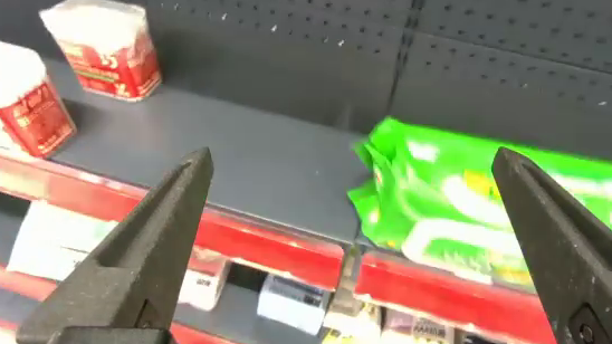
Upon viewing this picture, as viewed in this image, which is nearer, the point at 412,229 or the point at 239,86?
the point at 412,229

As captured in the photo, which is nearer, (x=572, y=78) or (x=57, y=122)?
(x=57, y=122)

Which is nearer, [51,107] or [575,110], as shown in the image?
[51,107]

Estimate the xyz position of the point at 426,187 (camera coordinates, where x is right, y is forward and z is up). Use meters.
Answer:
(0.074, 0.220, -0.009)

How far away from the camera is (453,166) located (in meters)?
0.23

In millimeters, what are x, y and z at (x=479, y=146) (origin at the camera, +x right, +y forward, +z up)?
(121, 248, 18)

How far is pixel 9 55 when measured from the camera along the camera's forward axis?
318mm

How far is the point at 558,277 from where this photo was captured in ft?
0.29

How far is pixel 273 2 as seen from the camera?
1.584 ft

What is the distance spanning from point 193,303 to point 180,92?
0.42 m

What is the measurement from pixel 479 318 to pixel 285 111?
0.932 feet

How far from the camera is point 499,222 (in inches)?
8.57

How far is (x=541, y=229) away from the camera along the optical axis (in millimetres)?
98

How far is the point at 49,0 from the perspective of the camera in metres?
0.58

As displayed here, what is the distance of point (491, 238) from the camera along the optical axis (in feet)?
0.74

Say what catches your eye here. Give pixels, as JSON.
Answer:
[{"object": "green pack", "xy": [503, 213]}]

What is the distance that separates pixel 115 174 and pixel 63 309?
30.1 centimetres

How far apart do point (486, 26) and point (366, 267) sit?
327 mm
